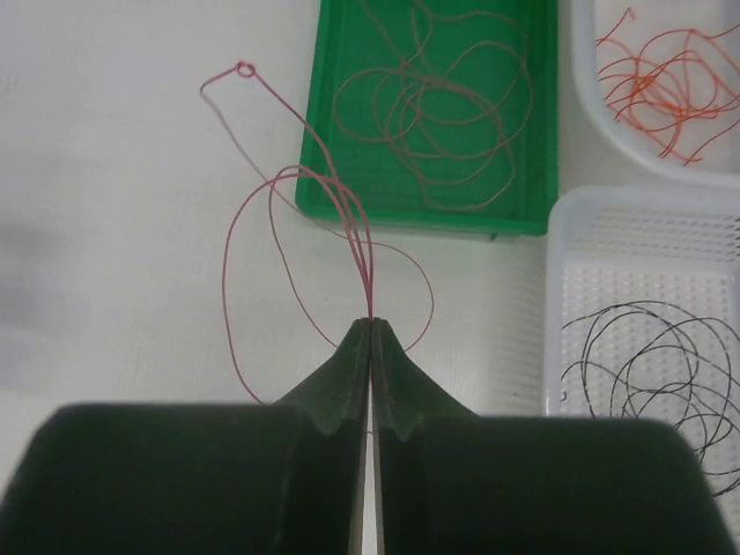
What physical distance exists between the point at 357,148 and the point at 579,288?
28.0 centimetres

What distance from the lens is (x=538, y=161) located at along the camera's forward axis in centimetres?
45.7

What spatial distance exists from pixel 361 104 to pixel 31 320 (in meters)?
0.428

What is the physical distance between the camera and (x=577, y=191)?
0.375m

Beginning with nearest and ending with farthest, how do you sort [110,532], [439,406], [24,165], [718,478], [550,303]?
1. [110,532]
2. [439,406]
3. [550,303]
4. [718,478]
5. [24,165]

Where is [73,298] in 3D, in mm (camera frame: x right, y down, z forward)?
(-316, 21, 478)

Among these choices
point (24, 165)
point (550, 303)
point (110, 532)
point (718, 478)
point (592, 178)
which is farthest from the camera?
point (24, 165)

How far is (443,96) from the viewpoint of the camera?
515 mm

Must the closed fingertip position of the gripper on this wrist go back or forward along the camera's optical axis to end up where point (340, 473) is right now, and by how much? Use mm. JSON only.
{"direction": "back", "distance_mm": 99}

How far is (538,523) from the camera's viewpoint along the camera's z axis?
2.8cm

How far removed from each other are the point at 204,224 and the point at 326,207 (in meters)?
0.154

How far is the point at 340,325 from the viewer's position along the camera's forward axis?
0.470 m

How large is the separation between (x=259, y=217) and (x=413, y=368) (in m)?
0.425

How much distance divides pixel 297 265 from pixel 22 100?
389 mm

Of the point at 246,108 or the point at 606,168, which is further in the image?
the point at 246,108

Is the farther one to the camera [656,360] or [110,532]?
[656,360]

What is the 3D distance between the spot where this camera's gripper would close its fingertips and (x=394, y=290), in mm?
330

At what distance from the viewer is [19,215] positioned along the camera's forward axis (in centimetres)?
49.7

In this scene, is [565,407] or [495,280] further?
[495,280]

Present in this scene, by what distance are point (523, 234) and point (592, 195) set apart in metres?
0.071

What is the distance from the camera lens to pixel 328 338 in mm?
468

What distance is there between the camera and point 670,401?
43.4cm

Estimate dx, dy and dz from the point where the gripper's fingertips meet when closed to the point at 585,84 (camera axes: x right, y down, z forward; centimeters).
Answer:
(17.1, -16.9, 19.9)

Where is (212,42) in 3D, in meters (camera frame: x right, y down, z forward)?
(-0.190, -0.287, 0.542)

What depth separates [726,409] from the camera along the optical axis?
0.431 m

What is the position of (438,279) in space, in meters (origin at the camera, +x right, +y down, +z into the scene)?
(0.075, 0.000, 0.481)

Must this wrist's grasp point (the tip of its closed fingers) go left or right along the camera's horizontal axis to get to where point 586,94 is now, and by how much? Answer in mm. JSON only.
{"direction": "right", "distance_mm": 171}
